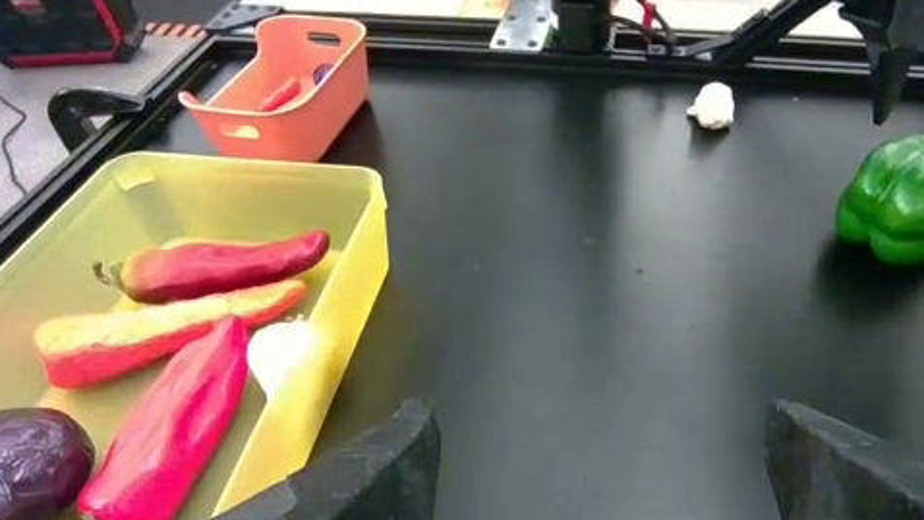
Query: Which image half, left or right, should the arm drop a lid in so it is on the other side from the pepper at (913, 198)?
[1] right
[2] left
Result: 2
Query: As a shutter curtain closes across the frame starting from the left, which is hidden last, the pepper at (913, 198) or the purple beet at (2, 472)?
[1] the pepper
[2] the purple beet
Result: 1
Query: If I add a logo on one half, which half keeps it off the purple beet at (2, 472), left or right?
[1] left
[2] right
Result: 2
